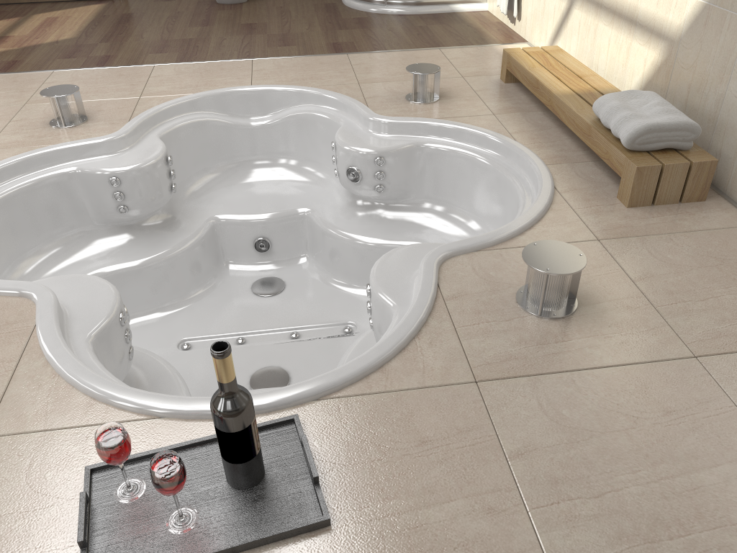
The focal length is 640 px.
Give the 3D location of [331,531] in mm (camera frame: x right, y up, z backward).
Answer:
(-62, -430, -1076)

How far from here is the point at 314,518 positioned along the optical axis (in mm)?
1086

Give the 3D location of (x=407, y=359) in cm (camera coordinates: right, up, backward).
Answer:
(9, -19, -142)

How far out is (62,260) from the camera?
2464 millimetres

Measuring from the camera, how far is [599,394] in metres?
1.33

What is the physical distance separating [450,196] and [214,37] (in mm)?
1973

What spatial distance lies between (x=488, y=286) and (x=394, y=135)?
1.13 m

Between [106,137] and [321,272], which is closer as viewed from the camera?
[106,137]

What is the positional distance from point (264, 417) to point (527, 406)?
21.1 inches

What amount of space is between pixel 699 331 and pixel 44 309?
1.57m

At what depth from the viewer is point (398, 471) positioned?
117 centimetres

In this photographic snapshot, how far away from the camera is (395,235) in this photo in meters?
2.62

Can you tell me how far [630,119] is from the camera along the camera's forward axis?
6.51 ft

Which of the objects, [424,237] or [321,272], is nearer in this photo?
[424,237]

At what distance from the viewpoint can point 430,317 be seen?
155 cm

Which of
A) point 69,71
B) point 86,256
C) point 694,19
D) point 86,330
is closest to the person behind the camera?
point 86,330

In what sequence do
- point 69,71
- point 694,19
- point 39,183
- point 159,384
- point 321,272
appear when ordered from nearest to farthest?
point 159,384 → point 694,19 → point 39,183 → point 321,272 → point 69,71

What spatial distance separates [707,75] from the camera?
2.06m

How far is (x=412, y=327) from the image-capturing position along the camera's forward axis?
148cm

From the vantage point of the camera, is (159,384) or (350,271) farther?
(350,271)

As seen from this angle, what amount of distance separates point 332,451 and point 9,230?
1.71 metres

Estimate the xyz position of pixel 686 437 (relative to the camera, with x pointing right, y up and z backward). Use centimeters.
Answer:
(61, -31, -123)

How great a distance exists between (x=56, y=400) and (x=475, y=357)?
900mm
